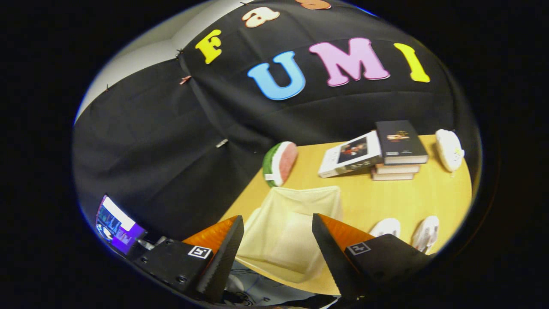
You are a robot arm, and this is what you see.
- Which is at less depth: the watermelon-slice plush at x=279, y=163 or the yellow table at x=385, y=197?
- The yellow table.
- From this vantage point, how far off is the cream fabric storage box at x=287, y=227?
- 43.0 cm.
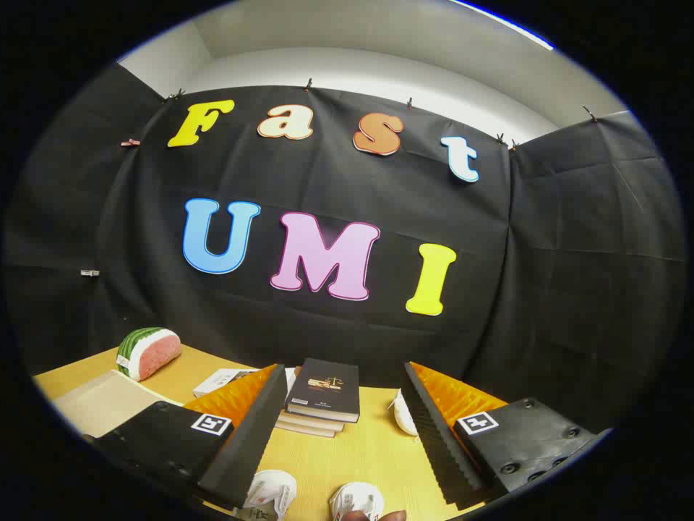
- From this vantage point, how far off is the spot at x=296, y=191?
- 80.5 cm.
